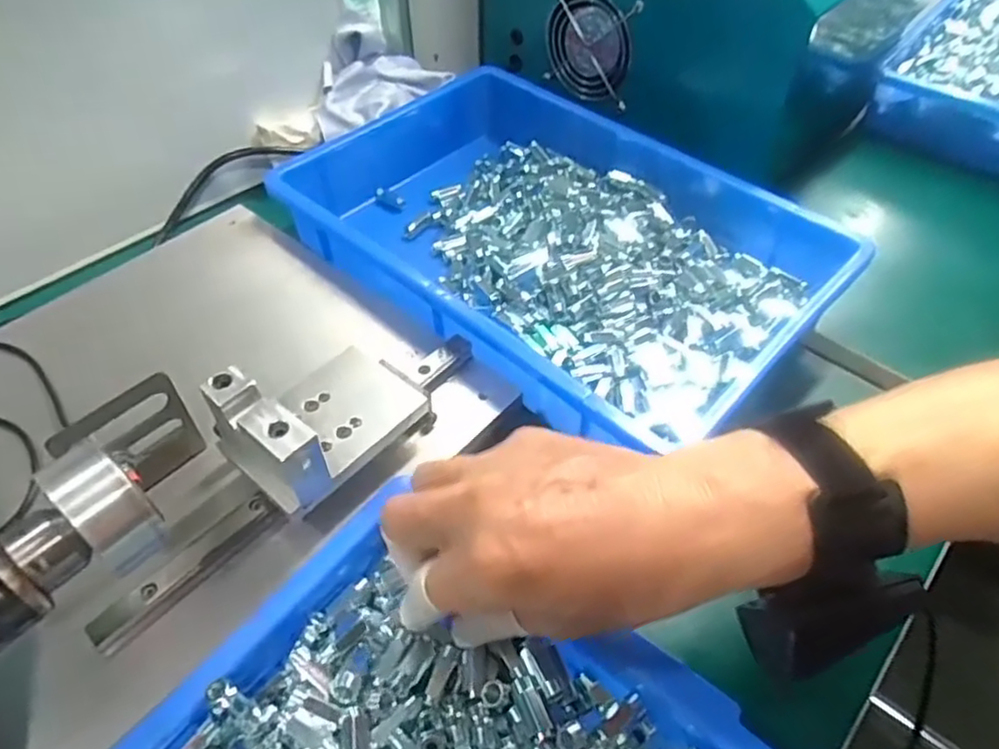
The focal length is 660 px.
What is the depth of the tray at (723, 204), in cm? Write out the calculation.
Edge pixels: (296, 158), (767, 374)
Physical span ≈ 38.6 cm
Apparent span = √((767 - 296)² + (374 - 158)²) = 518 px
Distance from the camera = focal length · physical span / apparent span = 660 · 38.6 / 518 = 49.2 cm
